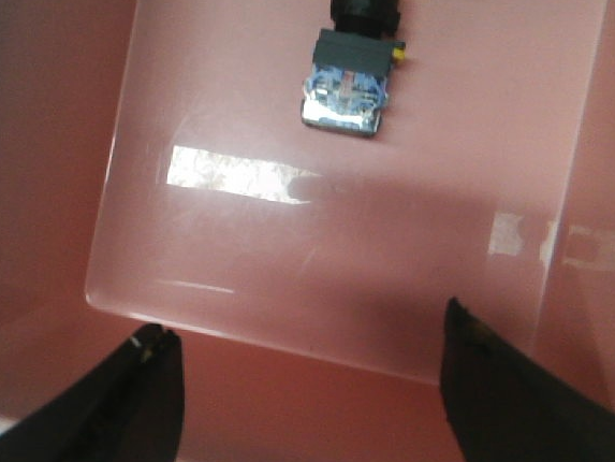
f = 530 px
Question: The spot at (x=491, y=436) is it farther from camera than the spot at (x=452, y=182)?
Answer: no

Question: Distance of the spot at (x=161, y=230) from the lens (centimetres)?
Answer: 25.4 centimeters

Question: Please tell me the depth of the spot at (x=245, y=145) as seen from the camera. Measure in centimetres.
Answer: 25.3 centimeters

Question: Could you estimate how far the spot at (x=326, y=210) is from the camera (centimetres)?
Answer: 25.4 centimeters

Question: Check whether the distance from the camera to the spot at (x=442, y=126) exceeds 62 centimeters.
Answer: no

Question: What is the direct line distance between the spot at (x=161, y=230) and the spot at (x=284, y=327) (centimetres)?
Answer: 7.5 centimeters

